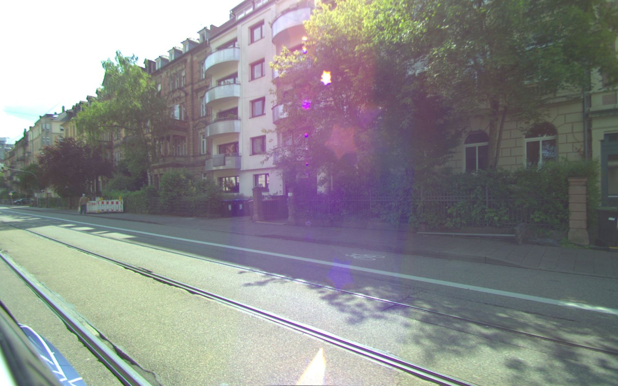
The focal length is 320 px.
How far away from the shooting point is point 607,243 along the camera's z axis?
773 cm

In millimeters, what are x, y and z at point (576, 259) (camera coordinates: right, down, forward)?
(5893, 1424, 6935)

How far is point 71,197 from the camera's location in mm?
42266

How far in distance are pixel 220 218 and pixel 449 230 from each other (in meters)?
13.8

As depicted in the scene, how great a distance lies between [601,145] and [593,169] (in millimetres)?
5366

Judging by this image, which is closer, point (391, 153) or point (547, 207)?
point (547, 207)

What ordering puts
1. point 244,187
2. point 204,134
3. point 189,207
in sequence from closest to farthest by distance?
1. point 189,207
2. point 244,187
3. point 204,134

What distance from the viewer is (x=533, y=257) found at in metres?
7.13

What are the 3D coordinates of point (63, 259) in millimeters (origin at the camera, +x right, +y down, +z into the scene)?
(-5707, 1550, 7628)

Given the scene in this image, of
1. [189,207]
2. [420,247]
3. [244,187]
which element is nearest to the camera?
[420,247]

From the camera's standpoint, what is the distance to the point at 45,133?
7645cm

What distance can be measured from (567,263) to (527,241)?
176cm

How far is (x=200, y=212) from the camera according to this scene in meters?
20.1

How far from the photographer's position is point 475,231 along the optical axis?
9744 millimetres

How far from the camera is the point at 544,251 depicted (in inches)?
303

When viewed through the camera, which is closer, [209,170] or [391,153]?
[391,153]

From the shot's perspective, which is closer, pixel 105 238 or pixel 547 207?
pixel 547 207

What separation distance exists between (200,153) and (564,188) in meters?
28.5

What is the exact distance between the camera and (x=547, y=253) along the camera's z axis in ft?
24.5

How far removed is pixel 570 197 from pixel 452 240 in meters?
3.03

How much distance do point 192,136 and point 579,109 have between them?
2907 centimetres

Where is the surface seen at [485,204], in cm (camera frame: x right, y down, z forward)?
(545, 36, 964)

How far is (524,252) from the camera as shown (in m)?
7.56
